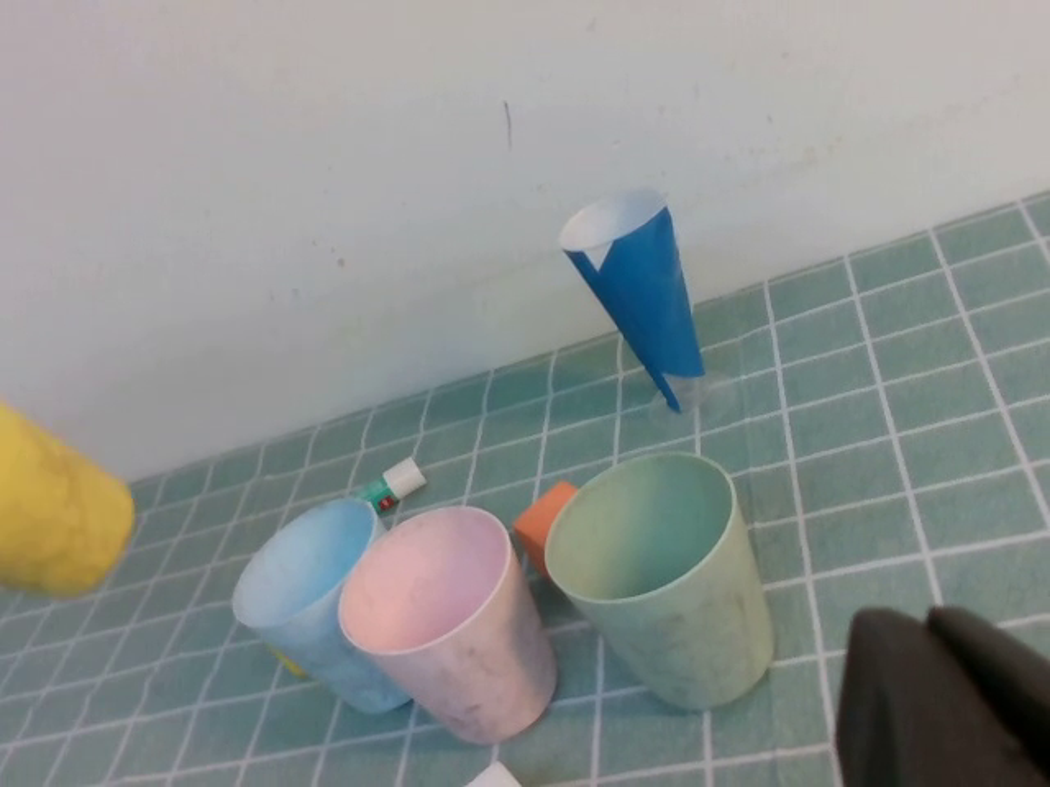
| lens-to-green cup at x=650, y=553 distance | 16.4 in |
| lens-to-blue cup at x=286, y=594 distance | 18.6 in |
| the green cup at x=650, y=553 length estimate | 3.9 in |
